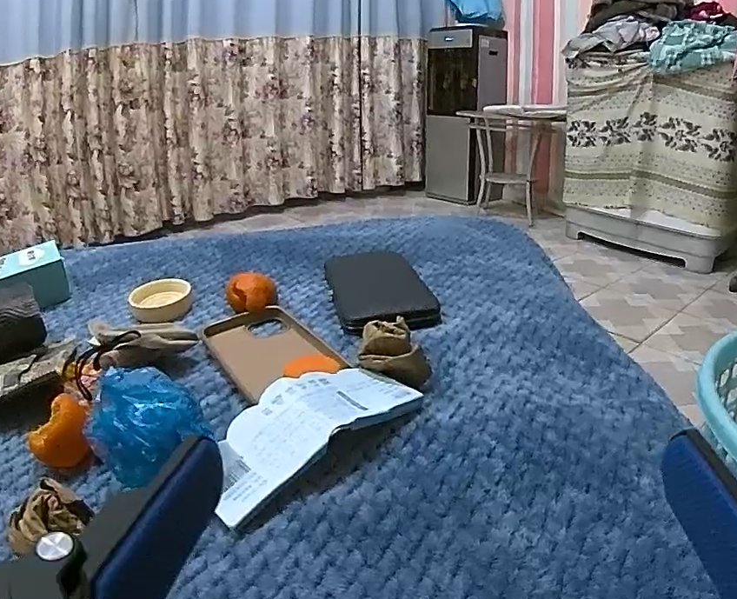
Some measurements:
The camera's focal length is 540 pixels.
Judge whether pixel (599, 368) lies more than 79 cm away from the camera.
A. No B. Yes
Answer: A
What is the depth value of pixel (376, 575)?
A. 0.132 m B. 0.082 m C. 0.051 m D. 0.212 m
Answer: D
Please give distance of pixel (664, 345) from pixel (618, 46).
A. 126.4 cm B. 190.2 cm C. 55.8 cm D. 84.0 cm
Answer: A
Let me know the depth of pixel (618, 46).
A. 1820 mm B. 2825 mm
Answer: A
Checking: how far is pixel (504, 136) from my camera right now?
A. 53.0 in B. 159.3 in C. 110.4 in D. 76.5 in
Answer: C
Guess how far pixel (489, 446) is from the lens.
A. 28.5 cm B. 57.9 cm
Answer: A
